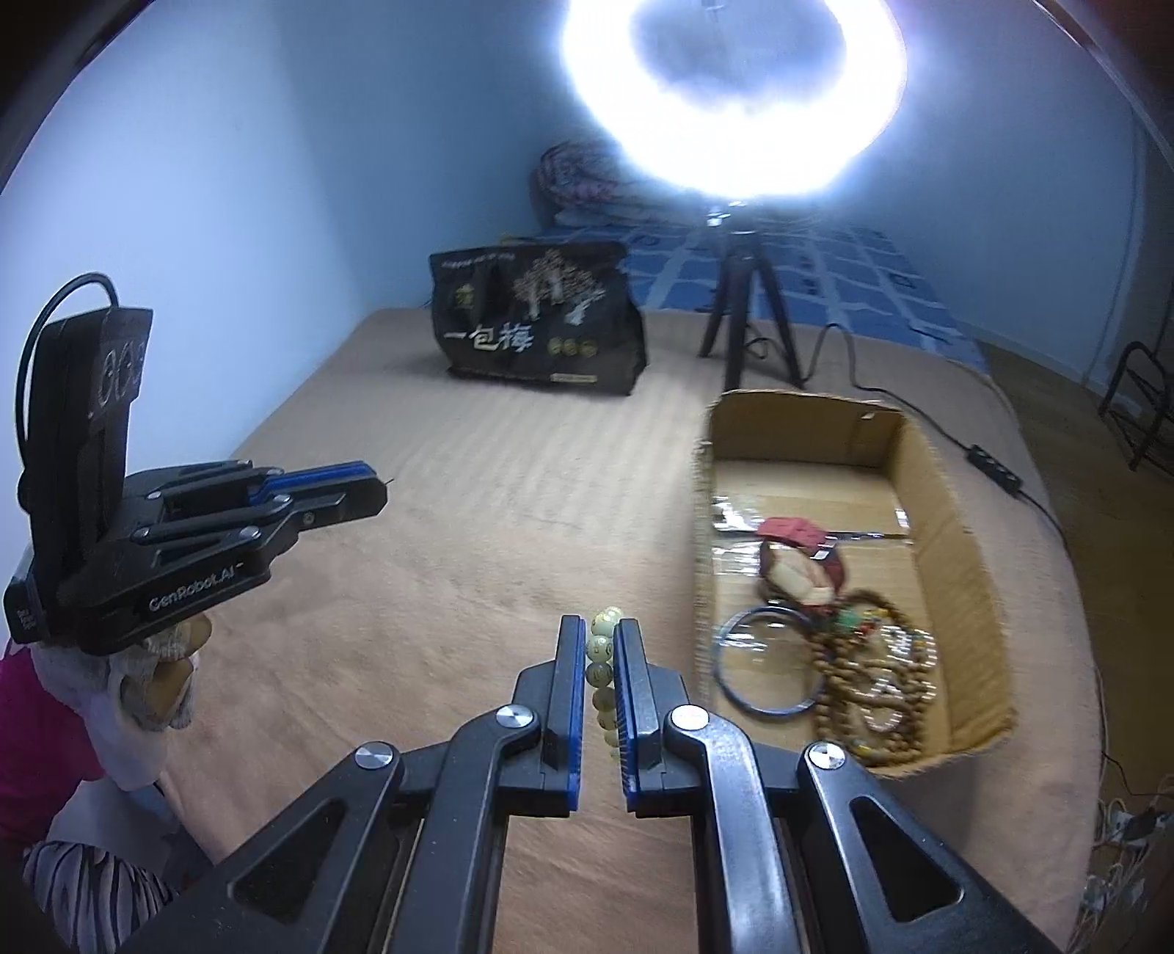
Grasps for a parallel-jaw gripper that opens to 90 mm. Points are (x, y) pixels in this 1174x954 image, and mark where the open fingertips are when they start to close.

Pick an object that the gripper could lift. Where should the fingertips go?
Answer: [[741, 532], [848, 611]]

